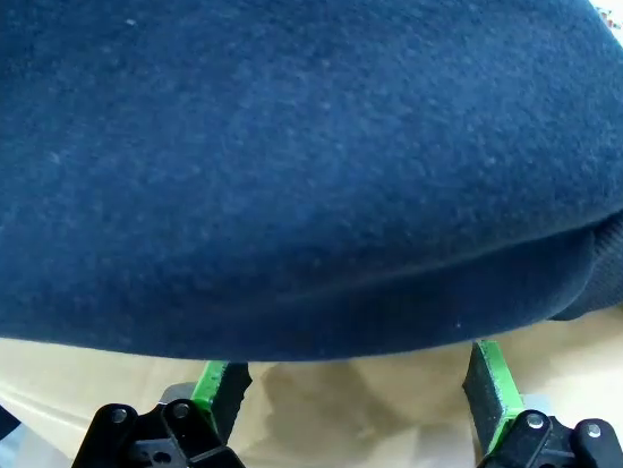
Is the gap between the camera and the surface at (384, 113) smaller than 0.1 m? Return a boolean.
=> True
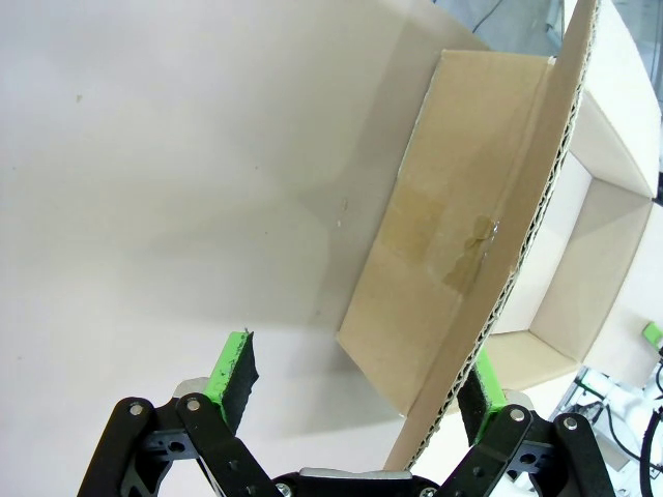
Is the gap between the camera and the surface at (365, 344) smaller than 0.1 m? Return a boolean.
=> False
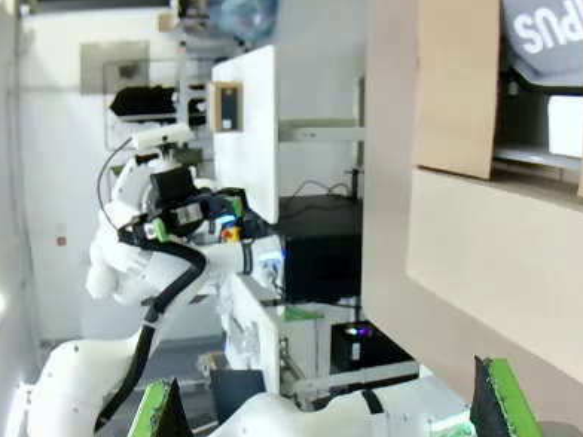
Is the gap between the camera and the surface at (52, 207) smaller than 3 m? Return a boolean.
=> False
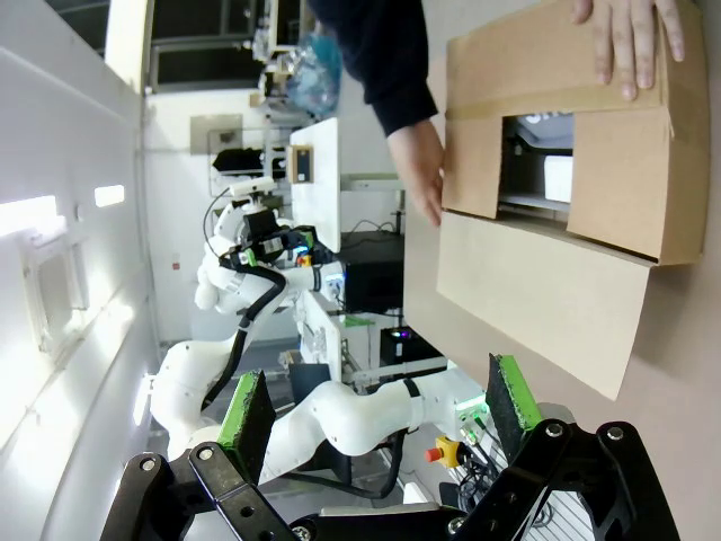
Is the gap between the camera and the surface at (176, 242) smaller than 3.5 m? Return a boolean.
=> False
